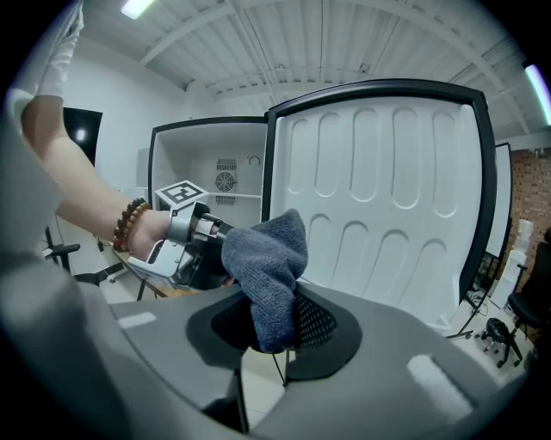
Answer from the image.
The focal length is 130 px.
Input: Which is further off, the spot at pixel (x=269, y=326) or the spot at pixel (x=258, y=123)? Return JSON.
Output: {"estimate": "spot at pixel (x=258, y=123)"}
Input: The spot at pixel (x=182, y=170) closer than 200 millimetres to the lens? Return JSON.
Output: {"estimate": false}
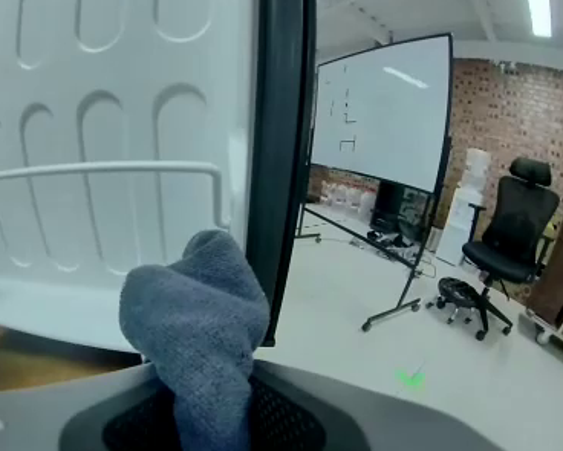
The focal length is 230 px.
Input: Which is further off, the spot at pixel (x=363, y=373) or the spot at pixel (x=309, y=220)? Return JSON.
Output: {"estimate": "spot at pixel (x=309, y=220)"}
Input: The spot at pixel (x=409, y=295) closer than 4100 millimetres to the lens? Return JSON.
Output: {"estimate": true}
